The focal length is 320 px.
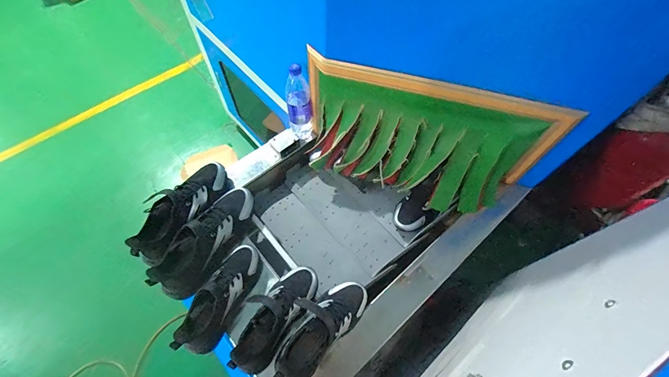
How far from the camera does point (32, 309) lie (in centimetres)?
168.1

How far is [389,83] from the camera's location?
739 millimetres

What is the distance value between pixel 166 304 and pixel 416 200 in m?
1.695

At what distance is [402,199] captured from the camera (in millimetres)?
867

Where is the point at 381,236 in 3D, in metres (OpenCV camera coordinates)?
(0.130, 0.132, 0.871)

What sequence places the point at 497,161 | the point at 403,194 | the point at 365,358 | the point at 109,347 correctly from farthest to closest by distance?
the point at 109,347 → the point at 403,194 → the point at 497,161 → the point at 365,358

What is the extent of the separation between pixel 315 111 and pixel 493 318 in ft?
2.123

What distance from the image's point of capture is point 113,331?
5.631ft

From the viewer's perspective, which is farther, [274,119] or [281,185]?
[274,119]

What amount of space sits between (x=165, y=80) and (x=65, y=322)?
1.510m

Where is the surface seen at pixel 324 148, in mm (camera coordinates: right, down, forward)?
(-28, -113, 887)

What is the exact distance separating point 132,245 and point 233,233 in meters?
0.209

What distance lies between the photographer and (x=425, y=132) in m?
0.797

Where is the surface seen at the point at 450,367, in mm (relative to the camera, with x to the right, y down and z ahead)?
(226, 349, 621)

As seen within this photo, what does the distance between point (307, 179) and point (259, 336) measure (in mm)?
460

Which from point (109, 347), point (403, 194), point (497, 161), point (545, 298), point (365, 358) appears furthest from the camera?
point (109, 347)

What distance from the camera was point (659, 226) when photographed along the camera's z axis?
403mm

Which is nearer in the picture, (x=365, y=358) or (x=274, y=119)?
(x=365, y=358)

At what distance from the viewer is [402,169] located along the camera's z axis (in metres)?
0.856

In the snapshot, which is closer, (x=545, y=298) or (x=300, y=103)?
(x=545, y=298)

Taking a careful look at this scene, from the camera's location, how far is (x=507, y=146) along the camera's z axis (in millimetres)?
743

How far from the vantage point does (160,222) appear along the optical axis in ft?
2.365

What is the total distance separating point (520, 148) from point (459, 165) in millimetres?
138
